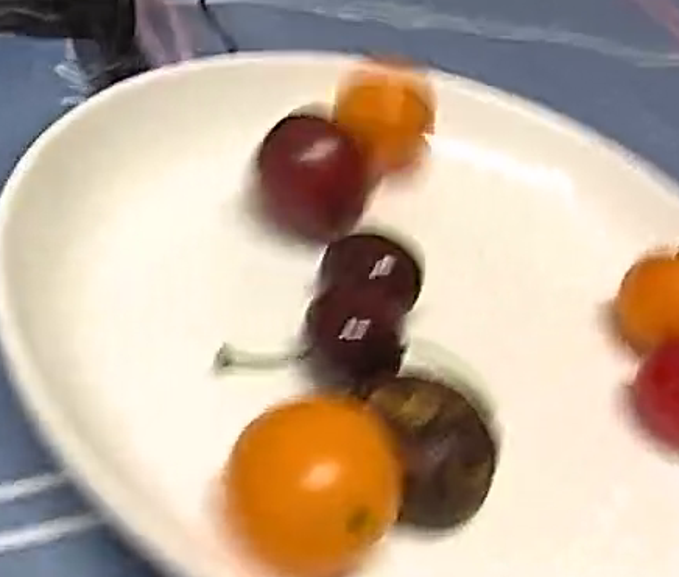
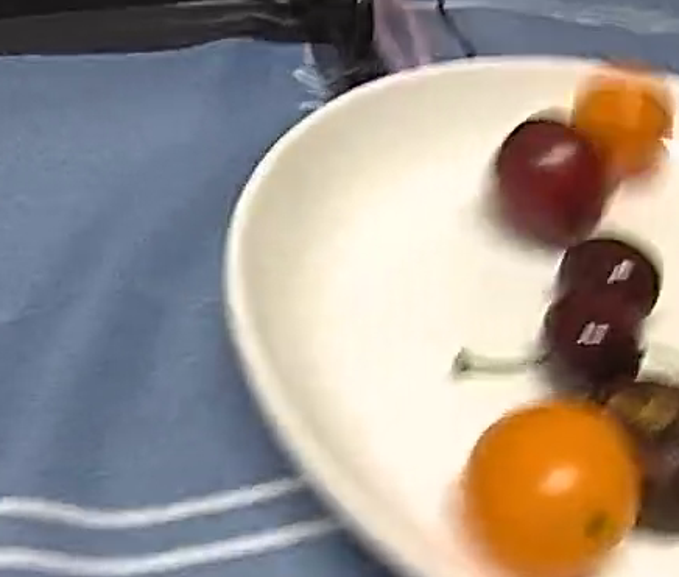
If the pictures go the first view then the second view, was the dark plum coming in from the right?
No
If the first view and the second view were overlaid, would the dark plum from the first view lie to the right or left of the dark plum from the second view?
Left
